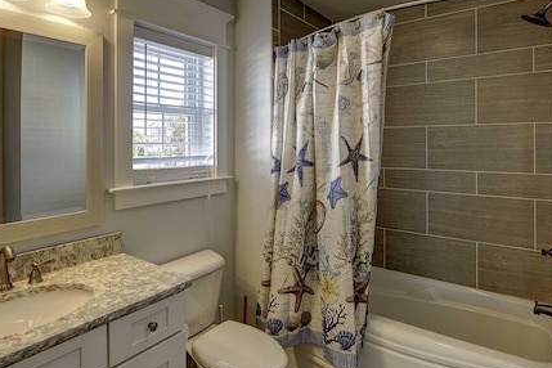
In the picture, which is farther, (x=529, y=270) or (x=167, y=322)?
(x=529, y=270)

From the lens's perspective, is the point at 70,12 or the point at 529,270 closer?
the point at 70,12

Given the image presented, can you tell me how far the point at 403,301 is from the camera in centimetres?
232

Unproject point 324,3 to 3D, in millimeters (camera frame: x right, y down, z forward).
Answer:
(342, -1265, 2226)

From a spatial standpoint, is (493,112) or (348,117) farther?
(493,112)

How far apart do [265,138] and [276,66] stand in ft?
1.44

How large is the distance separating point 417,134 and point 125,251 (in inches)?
77.3

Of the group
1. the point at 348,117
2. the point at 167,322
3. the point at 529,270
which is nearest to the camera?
the point at 167,322

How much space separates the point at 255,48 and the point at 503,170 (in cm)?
170

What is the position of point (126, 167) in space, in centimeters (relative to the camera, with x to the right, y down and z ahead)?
(-73, -9, 165)

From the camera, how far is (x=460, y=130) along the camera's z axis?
214cm

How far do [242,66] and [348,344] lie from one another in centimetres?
170

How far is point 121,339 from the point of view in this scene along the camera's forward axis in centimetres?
115

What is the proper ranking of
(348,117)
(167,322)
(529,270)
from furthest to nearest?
1. (529,270)
2. (348,117)
3. (167,322)

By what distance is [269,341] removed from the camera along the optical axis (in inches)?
66.7

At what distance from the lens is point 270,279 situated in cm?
199

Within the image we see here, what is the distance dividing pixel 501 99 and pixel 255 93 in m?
1.51

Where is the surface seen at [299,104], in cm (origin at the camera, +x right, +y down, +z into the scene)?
(13, -45, 186)

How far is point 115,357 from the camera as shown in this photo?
1144 millimetres

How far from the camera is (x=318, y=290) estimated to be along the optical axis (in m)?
1.91

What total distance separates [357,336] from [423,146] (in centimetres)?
132

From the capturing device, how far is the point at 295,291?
1.90 meters

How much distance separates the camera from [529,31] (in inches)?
73.2
